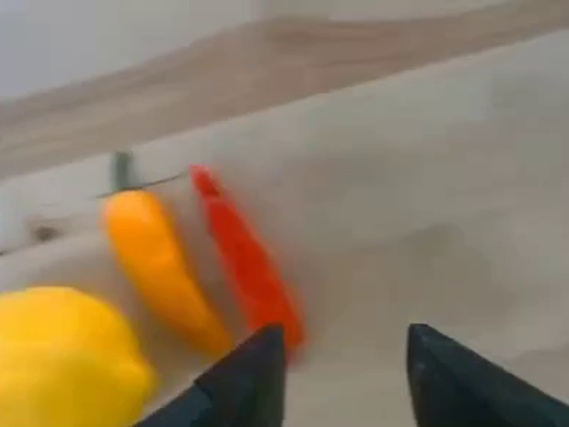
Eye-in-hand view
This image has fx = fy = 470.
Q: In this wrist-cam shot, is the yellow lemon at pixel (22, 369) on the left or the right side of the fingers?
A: I'm going with left.
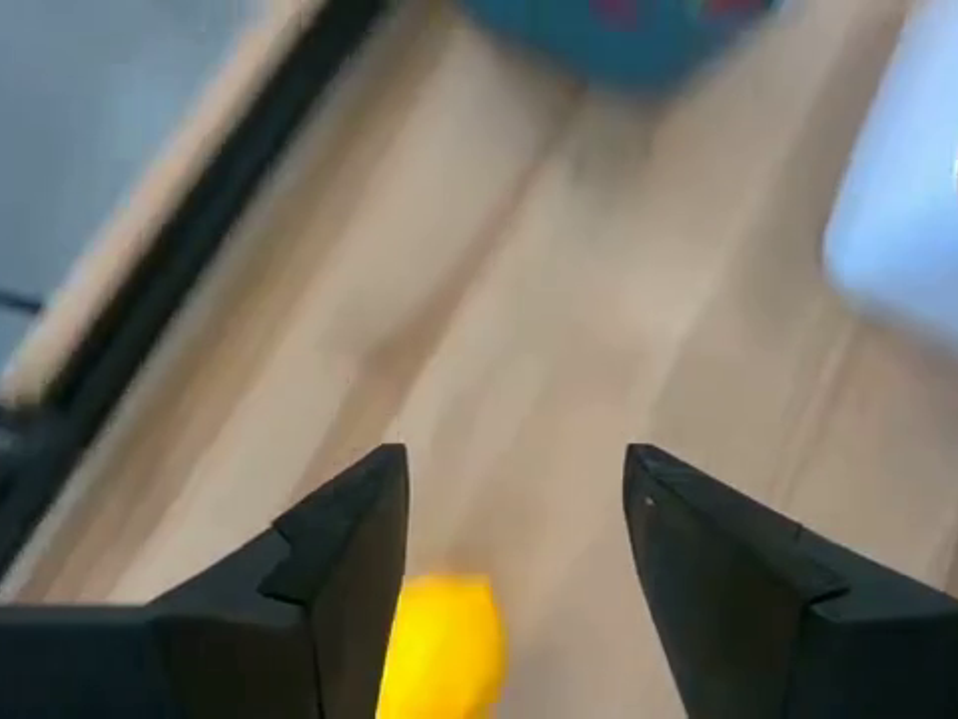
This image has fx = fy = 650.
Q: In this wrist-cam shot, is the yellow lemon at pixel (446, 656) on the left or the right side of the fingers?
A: I'm going with left.
